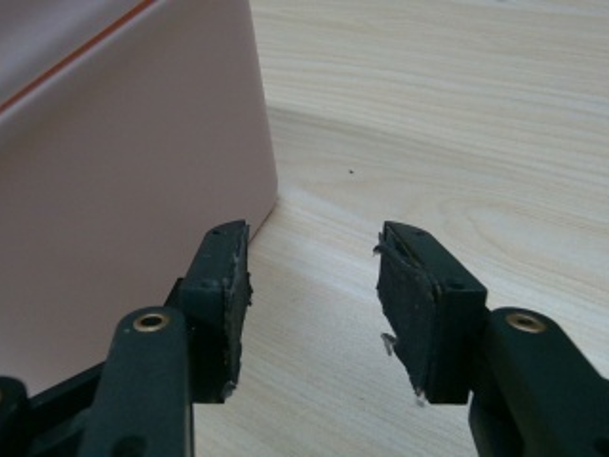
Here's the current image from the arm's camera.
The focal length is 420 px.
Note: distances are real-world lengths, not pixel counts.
Measure how far the point at <316, 265> and the point at <531, 246> are from each other.
Approx. 101 mm.
Are the camera and the point at <461, 189> more than 100 mm apart? Write 1 for yes and 0 for no.
1
Could you estimate how far the point at <316, 265> is from the camera?
Approx. 203 mm.
Which is the more distant of the point at <410, 21> and the point at <21, 29>?
The point at <410, 21>.
How far do you reckon the point at <461, 189> is from the point at <21, 29>?
Approx. 203 mm.
Which is the more faraway one, the point at <531, 246> or the point at <202, 326>?
The point at <531, 246>.
